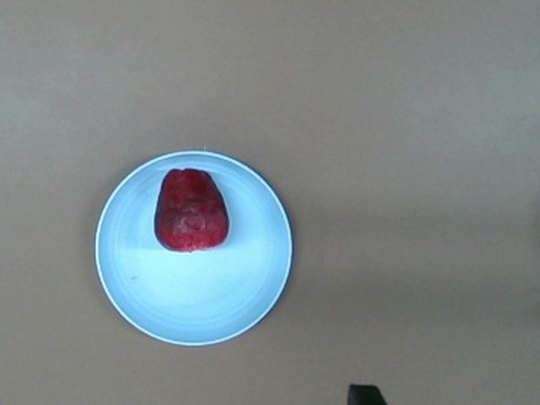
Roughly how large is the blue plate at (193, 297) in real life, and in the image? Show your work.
Physical span ≈ 19.8 cm
Edge pixels: (96, 248), (291, 248)
Span in pixels = 291 − 96 = 195 px
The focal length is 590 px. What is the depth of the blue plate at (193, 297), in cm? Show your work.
Distance = focal length × physical span ÷ span in pixels = 590 × 19.8 ÷ 195 = 59.9 cm
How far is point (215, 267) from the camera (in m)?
0.616
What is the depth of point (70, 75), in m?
0.603
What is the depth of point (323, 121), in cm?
61.3
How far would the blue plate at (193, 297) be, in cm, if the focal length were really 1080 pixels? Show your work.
Distance = focal length × physical span ÷ span in pixels = 1080 × 19.8 ÷ 195 = 109.7 cm
